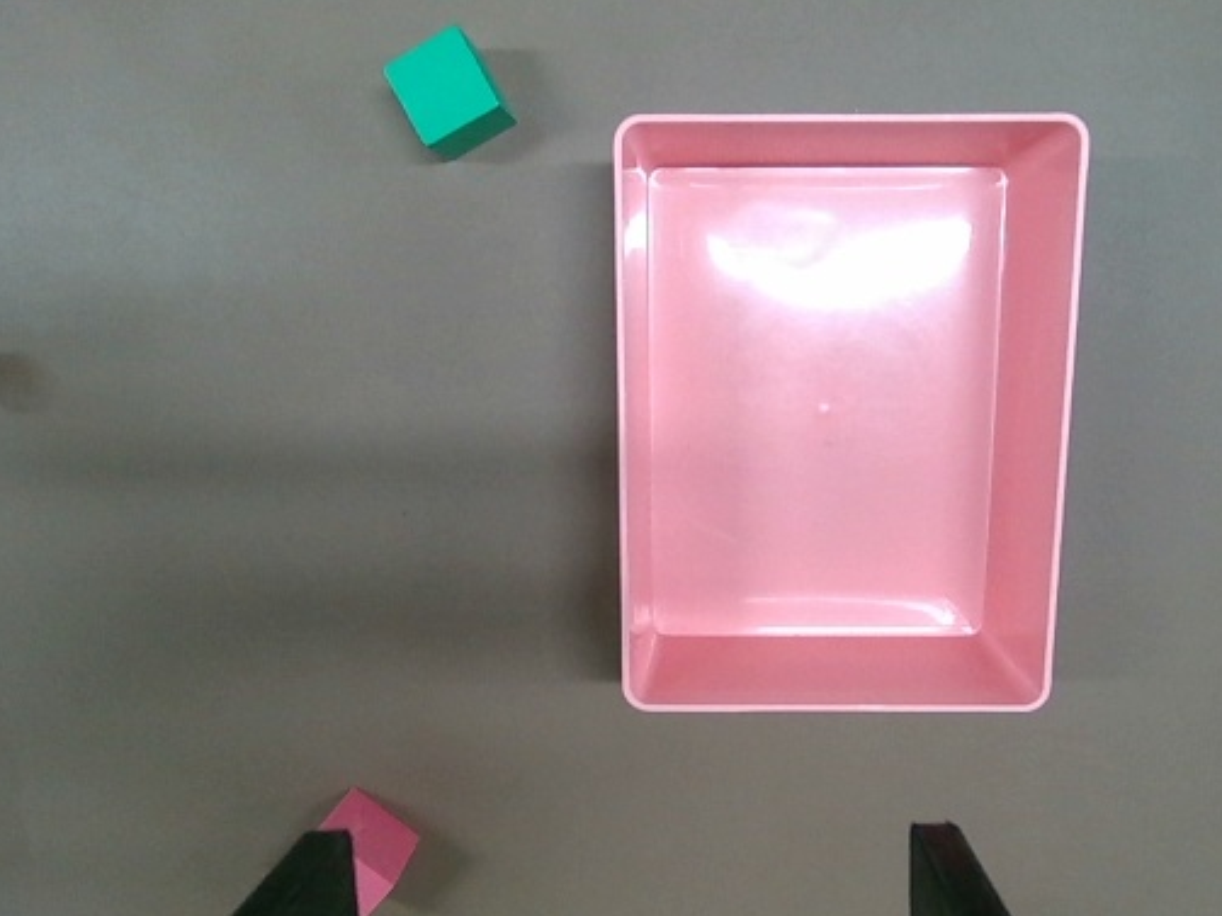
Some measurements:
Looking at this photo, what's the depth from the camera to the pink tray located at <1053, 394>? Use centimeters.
Approx. 51.4 cm

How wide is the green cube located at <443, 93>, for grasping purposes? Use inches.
Approx. 2.0 in

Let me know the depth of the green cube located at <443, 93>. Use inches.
Approx. 20.5 in

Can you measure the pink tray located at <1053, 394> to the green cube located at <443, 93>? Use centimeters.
Approx. 37.6 cm

